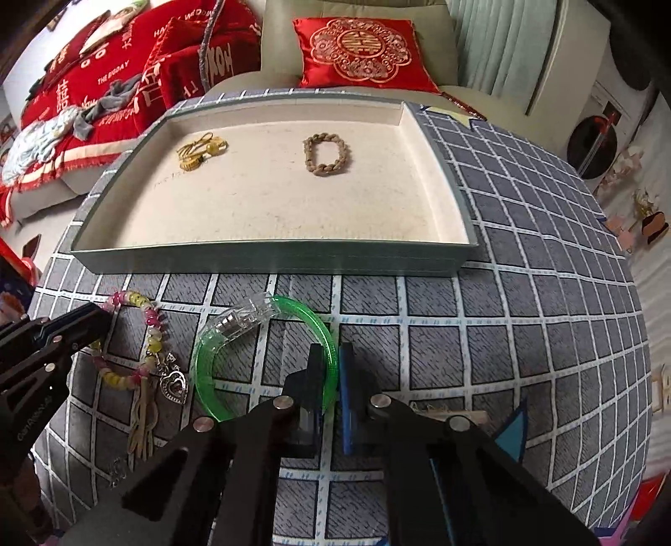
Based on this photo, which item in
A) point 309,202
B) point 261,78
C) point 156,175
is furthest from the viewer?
point 261,78

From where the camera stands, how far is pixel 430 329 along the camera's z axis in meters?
0.14

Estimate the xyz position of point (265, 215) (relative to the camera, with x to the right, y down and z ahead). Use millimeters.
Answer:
(-45, -51, 175)

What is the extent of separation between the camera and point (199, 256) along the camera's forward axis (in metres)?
0.14

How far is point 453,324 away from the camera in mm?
142

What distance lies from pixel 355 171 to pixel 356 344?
0.14 meters

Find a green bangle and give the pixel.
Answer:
(269,349)

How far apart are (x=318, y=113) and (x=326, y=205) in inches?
5.82

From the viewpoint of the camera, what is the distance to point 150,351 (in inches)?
4.96

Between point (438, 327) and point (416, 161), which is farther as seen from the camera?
point (416, 161)

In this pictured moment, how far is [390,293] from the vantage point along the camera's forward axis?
151 millimetres

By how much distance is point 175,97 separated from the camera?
51.4 cm

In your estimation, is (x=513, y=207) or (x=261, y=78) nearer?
(x=513, y=207)

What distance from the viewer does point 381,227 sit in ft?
0.57

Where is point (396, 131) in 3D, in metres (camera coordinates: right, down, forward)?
(0.075, -0.173, 0.243)

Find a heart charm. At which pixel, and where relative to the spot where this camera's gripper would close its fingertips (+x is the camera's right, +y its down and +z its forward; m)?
(173,384), offset (-0.090, 0.019, -0.009)

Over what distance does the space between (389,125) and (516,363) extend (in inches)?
10.56

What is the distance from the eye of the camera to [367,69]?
0.53 metres

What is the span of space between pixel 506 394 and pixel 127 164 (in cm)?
37.0
